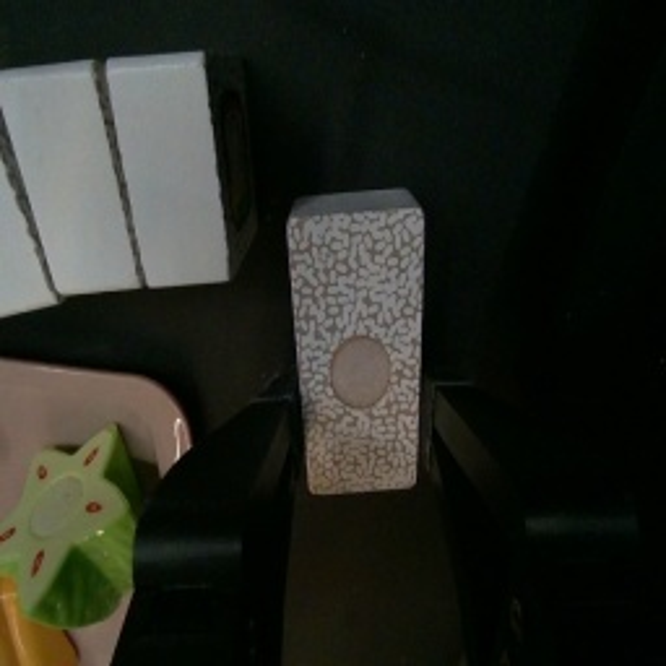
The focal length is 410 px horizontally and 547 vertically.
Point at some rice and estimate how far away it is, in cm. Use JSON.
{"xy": [362, 339], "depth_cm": 11.6}
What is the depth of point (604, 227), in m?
0.113
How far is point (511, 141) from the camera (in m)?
0.121
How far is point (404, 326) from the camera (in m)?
0.115
